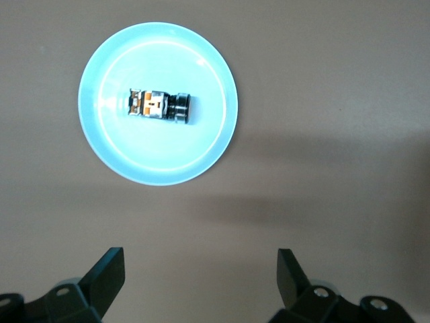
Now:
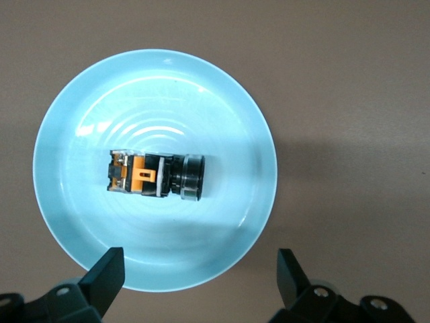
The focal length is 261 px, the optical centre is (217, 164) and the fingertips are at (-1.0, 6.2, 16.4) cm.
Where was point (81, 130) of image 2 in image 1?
[108, 79]
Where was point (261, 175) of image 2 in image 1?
[227, 110]
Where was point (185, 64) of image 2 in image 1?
[181, 33]
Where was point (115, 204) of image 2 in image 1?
[131, 127]
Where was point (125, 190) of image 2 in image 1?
[139, 114]
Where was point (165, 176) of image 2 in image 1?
[164, 104]
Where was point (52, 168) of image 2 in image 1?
[90, 104]
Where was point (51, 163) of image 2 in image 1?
[89, 100]
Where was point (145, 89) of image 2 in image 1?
[153, 50]
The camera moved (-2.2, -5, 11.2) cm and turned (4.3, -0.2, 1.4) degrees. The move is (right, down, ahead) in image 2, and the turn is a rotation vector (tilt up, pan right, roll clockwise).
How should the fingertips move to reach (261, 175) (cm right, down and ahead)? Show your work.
Same point in image 1: (227, 110)
Lens distortion: small
Corrected for the turn = (227, 110) rotated by (-4.3, 0.2, -1.4) degrees = (227, 130)
Parallax in y = 130 − 175 = -45 px
Pixels from centre = 130 − 164 = -34 px
Depth = (focal length × move down − pixels from centre × move ahead) / parallax = (261 × (-5) − (-34) × 11.2) / (-45) = (-1305 − (-380.8)) / (-45) = -924.2 / (-45) = 20.5 cm
Right of the camera = (x − centre x) × depth / focal length = (261 − 217) × 20.5 / 261 = 3.5 cm
Down from the camera = (y − centre y) × depth / focal length = (175 − 164) × 20.5 / 261 = 0.9 cm
From the fingertips = (right, down, depth) − fingertips = (3.5, 0.9, 20.5) − (-1.0, 6.2, 16.4) = (4.5, -5.3, 4.1) cm
Between the fingers? no
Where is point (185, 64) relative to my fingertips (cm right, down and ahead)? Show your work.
Same point in image 1: (181, 33)
Lens distortion: small
Corrected for the turn = (181, 33) rotated by (-4.3, 0.2, -1.4) degrees = (180, 58)
Parallax in y = 58 − 64 = -6 px, too small to triangulate
Estimated depth ≈ 19.6 cm
Right of the camera = (x − centre x) × depth / focal length = (185 − 217) × 19.6 / 261 = -2.4 cm
Down from the camera = (y − centre y) × depth / focal length = (64 − 164) × 19.6 / 261 = -7.5 cm
From the fingertips = (right, down, depth) − fingertips = (-2.4, -7.5, 19.6) − (-1.0, 6.2, 16.4) = (-1.4, -13.7, 3.2) cm
Between the fingers? no
